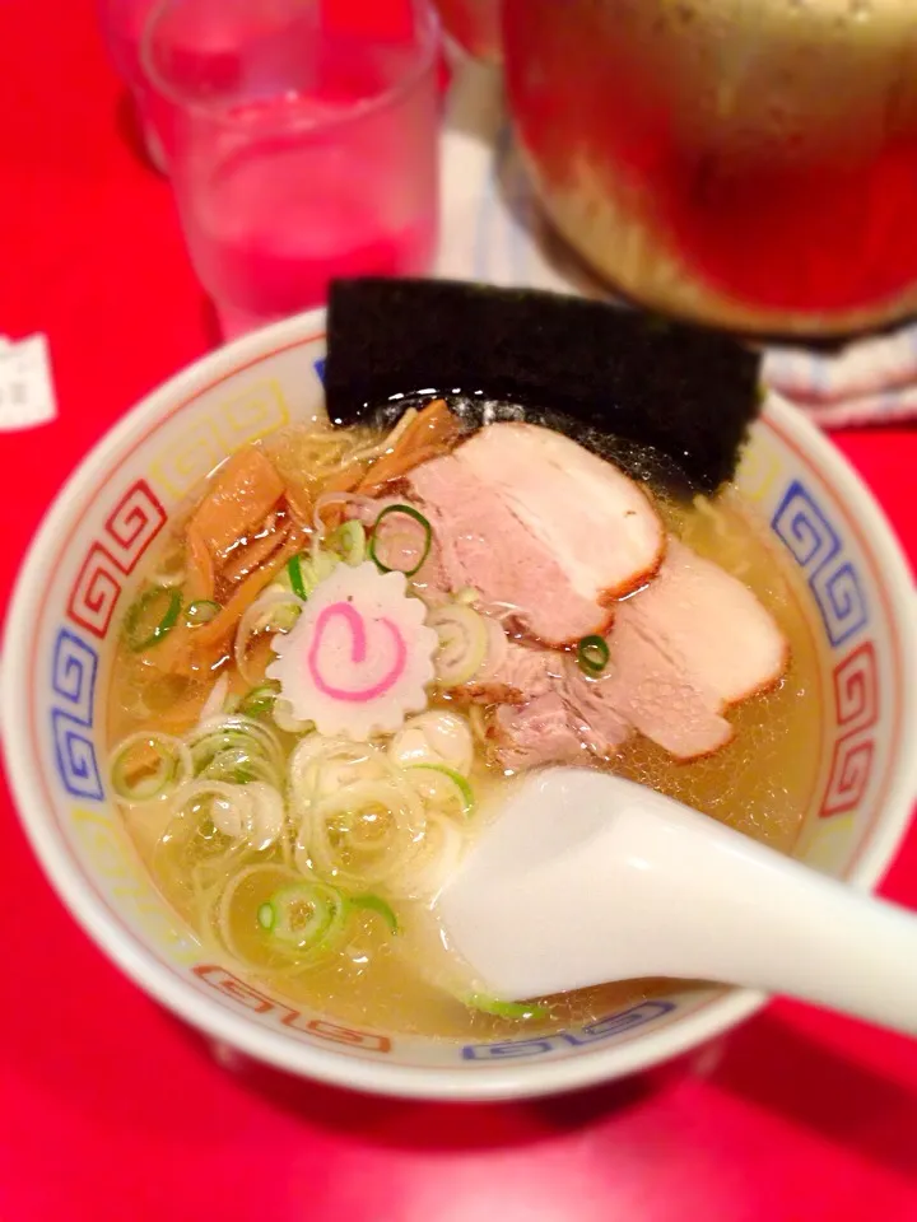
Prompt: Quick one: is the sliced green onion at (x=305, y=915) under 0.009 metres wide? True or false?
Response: false

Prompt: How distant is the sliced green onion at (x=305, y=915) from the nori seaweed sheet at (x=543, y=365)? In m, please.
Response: Just about 0.145 metres.

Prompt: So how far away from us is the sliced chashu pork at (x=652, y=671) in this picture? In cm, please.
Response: Roughly 36.0 centimetres from the viewpoint.

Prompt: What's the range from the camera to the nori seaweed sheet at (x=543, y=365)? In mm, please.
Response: Close to 377 millimetres.

